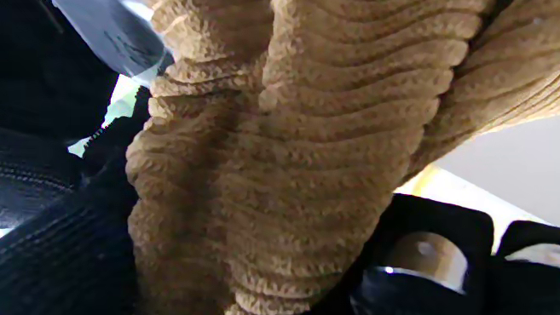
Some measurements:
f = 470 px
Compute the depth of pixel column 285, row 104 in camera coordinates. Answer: Around 68 mm.
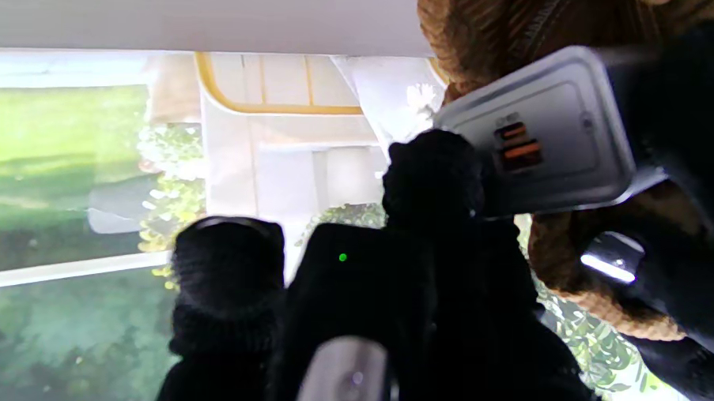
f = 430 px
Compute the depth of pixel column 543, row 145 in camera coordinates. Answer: Around 90 mm.
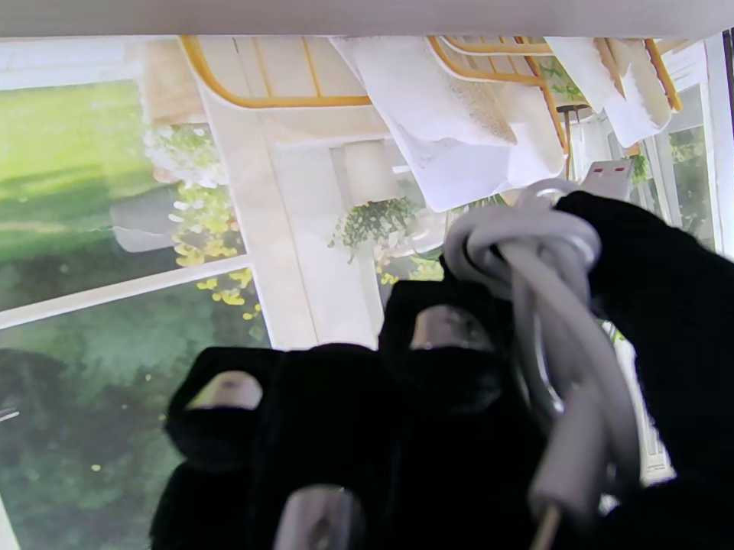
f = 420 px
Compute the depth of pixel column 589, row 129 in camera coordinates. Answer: Around 659 mm.
